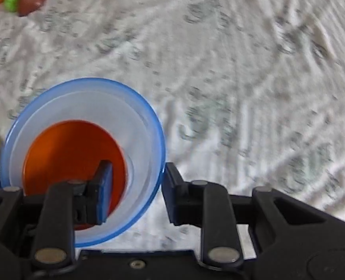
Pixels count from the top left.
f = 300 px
Query: Distance of point (90, 94) from the lens? Reply in plain English.
Result: It's roughly 6.1 inches from the lens.
Query: Which has the larger distance to the camera, point (27, 276) or point (231, 84)? Reply in plain English.
Result: Point (231, 84) is further away.
Query: If you stretched a string from point (54, 28) straight to point (124, 193), how long would it be? Reply in plain English.
Result: Roughly 11.1 inches in a straight line.
